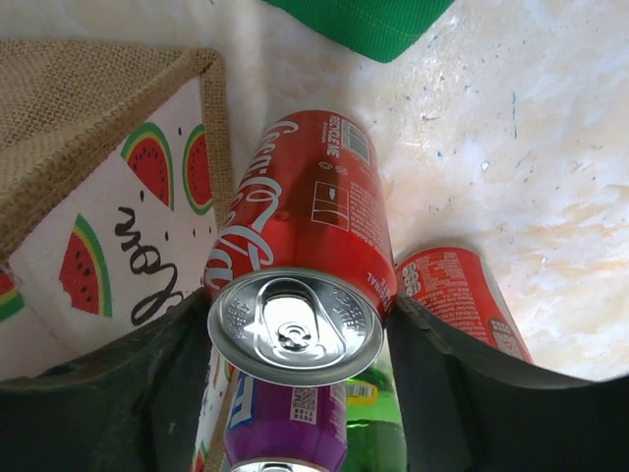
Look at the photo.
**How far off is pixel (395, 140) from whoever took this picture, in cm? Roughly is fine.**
20cm

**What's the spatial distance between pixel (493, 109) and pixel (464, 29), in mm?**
42mm

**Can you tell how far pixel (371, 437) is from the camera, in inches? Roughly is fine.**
11in

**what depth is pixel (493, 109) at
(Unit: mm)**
187mm

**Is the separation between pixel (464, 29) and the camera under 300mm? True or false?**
true

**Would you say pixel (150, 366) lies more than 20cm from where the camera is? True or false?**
false

